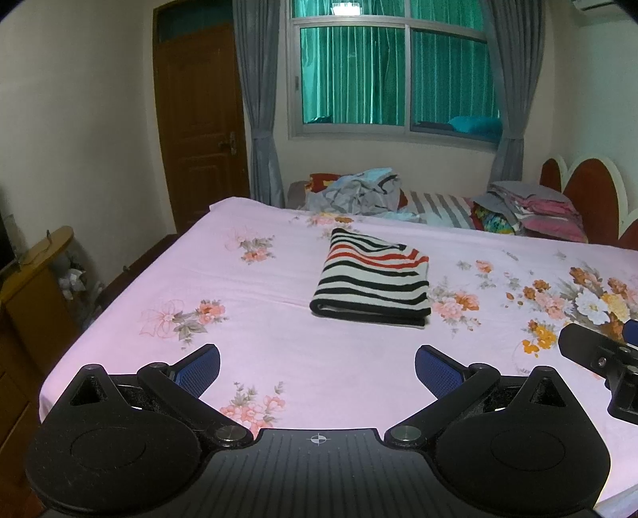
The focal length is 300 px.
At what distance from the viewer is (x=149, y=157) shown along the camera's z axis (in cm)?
214.3

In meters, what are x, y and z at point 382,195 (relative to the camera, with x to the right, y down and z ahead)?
(0.367, -0.480, 1.698)

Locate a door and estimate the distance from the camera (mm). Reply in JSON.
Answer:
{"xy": [199, 128], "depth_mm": 1992}

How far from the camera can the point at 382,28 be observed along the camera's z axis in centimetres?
156.0

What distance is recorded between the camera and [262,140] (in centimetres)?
194.2

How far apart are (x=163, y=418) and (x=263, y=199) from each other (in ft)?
7.198

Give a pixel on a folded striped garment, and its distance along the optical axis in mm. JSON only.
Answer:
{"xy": [373, 279], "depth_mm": 616}

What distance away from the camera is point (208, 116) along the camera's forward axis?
1.932 metres

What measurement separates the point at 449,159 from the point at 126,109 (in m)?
2.550

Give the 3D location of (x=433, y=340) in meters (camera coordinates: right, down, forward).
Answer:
(0.210, 0.118, 0.518)

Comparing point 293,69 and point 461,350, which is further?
point 293,69

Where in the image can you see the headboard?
(590, 191)

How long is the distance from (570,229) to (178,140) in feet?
9.070

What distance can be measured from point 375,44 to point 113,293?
106.33 inches

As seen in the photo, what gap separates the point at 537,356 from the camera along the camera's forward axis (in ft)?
1.491

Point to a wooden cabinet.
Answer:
(36, 279)

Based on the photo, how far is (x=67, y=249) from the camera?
1.446 m

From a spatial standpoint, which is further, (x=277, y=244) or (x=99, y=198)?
(x=99, y=198)

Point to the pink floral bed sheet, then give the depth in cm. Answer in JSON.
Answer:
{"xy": [279, 327], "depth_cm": 55.1}

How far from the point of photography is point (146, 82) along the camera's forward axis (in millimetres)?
1792

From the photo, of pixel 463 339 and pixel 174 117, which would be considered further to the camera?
pixel 174 117

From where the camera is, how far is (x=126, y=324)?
53.5 centimetres
